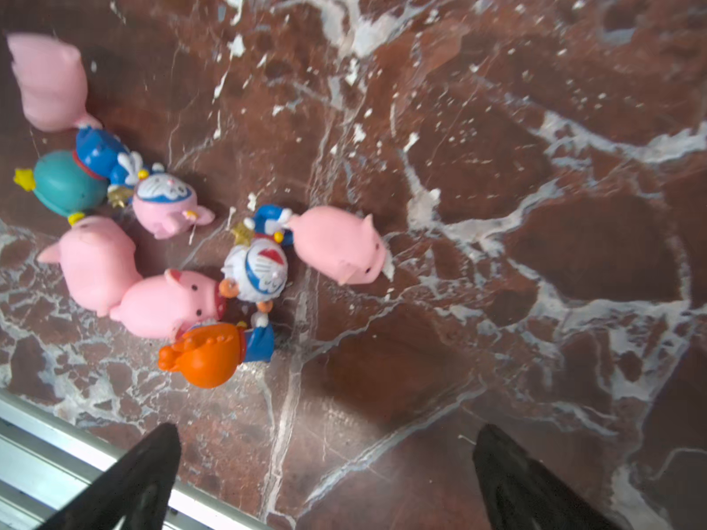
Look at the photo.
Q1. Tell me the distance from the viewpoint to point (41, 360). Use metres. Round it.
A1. about 0.15 m

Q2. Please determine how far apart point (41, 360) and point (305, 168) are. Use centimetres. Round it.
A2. about 18 cm

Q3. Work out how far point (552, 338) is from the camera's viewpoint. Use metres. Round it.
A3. about 0.17 m

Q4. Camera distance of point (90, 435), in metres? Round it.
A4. about 0.15 m

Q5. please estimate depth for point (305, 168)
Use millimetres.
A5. about 162 mm

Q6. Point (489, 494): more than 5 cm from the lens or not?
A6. yes

